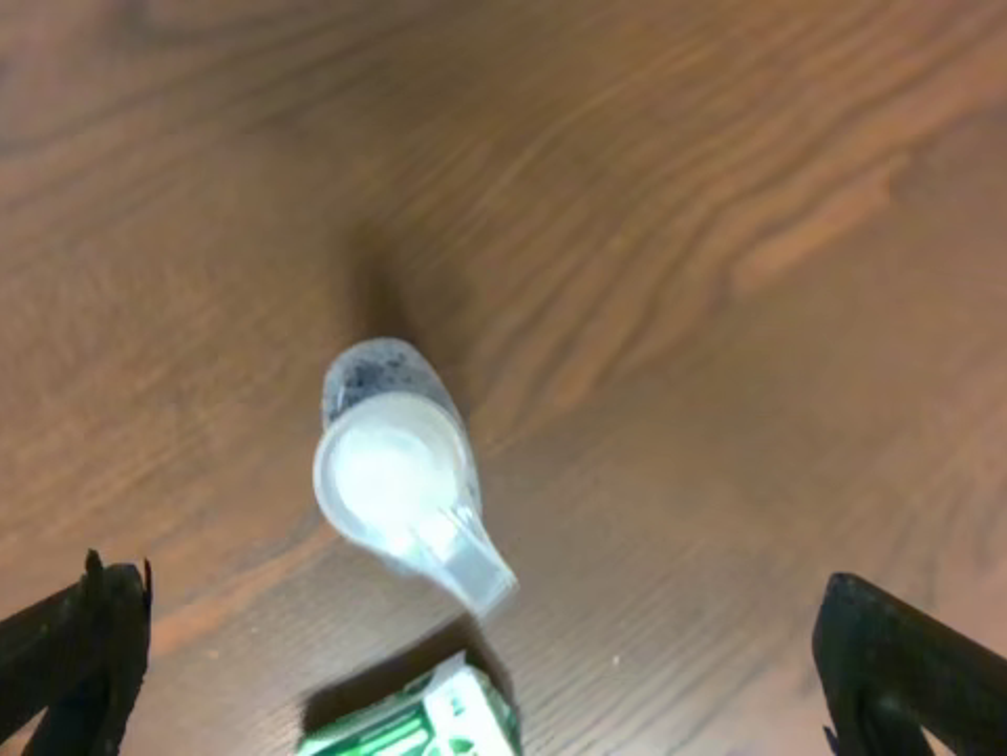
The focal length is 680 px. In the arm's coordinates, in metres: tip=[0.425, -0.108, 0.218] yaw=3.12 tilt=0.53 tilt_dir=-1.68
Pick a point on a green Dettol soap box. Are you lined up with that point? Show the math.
Green Dettol soap box: pixel (447, 717)
Where the gripper would land: (456, 497)
Offset right in the image ≈ -0.002 m
Offset up in the image ≈ -0.091 m
Image right, in the arm's axes = (cos(yaw), sin(yaw)) = (cos(3.12), sin(3.12)) = (-1.000, 0.022)
Image up, in the arm's axes = (-sin(yaw), cos(yaw)) = (-0.022, -1.000)
Move = offset right · image right + offset up · image up = -0.002 · (-1.000, 0.022) + (-0.091) · (-0.022, -1.000) = (0.004, 0.091) m
Goal = tip + move = (0.425, -0.108) + (0.004, 0.091) = (0.429, -0.017) m
Length of the move = √(0.004² + 0.091²) = 0.091 m
Lined up (within 0.02 m)? 0.091 ≥ 0.02, so no
